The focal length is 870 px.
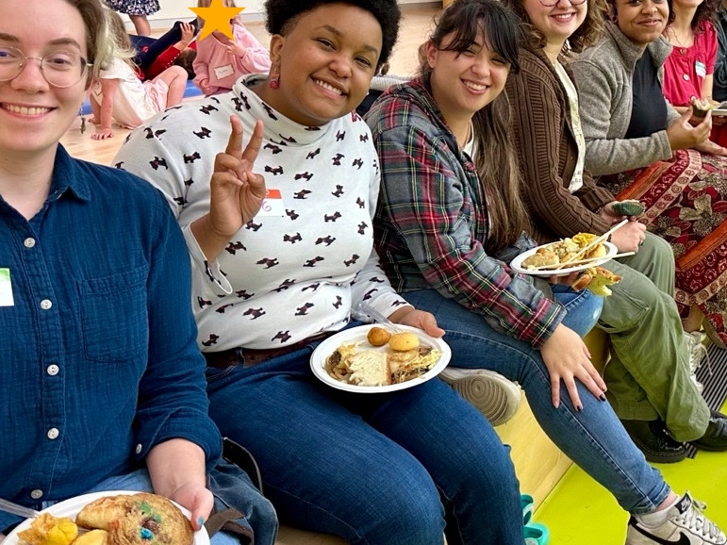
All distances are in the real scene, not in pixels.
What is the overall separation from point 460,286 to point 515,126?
66 centimetres

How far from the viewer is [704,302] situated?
2917 mm

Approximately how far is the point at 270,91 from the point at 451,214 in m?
0.51

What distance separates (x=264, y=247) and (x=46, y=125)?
542 millimetres

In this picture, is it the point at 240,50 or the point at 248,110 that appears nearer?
the point at 248,110

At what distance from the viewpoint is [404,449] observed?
1594 mm

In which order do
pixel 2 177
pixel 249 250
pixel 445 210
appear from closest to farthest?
pixel 2 177, pixel 249 250, pixel 445 210

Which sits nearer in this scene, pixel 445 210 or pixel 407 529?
pixel 407 529

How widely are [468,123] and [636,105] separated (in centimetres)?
116

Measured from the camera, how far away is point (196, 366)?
1467mm

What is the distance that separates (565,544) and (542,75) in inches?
50.8

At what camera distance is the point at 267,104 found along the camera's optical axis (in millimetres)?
1797

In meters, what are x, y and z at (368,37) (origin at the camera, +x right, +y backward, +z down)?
(0.01, -1.78, -0.48)

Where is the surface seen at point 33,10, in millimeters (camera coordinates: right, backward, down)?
(-459, -1258, -364)

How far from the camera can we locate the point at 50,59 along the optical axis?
127cm

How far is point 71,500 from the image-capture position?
1.26 metres

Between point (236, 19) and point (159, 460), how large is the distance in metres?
4.05

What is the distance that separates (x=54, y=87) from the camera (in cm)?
126

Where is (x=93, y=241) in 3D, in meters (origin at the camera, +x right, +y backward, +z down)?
(-0.40, -1.33, -0.05)

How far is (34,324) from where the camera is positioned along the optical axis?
1.24 metres

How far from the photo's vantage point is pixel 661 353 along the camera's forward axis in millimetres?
2358

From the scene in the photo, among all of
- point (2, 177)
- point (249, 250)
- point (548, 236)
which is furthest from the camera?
point (548, 236)
